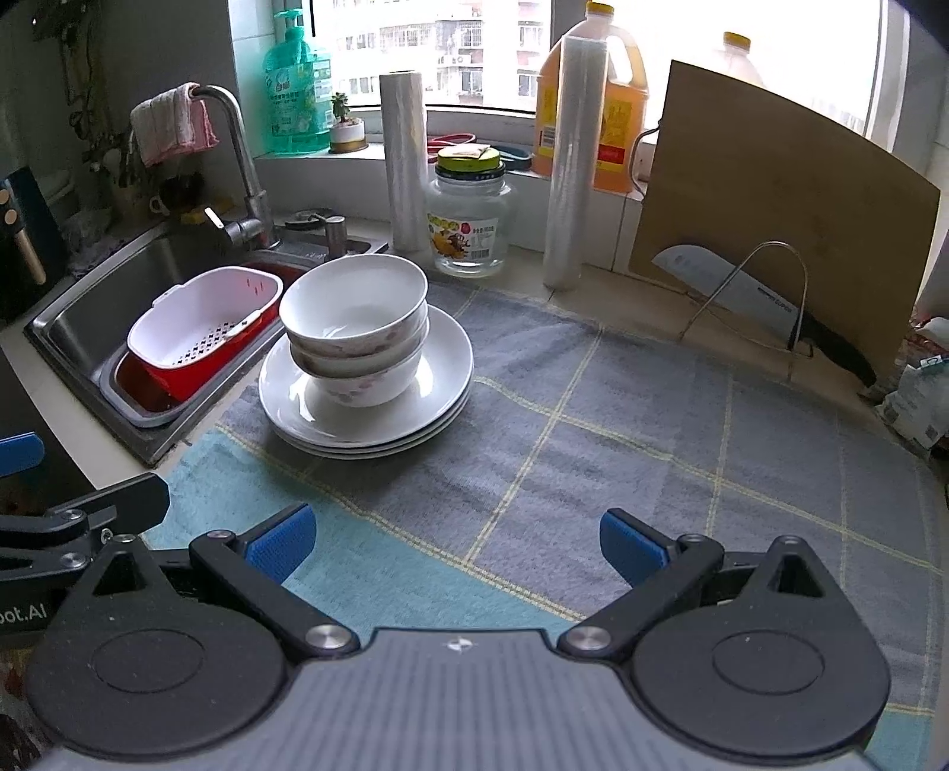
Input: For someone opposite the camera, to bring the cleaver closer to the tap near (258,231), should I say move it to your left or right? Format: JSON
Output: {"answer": "right"}
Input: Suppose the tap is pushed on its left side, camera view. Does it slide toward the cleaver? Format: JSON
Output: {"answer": "yes"}
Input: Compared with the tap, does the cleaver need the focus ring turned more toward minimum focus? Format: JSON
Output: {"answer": "yes"}
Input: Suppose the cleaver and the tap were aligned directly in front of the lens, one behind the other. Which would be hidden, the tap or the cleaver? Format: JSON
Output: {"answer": "the tap"}
